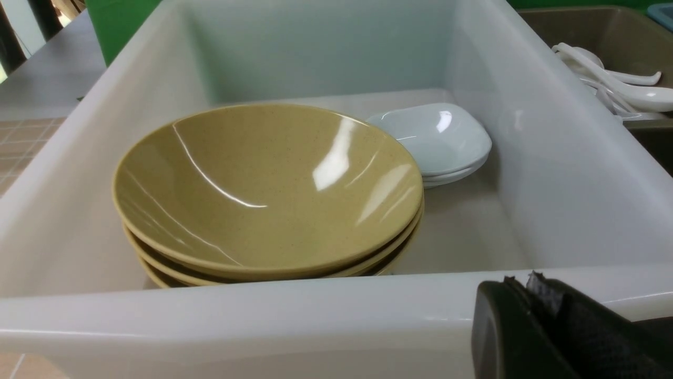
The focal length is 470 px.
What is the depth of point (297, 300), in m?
0.227
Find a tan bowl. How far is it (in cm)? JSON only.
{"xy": [267, 190], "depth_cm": 43.8}
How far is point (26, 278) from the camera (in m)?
0.282
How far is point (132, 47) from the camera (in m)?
0.493
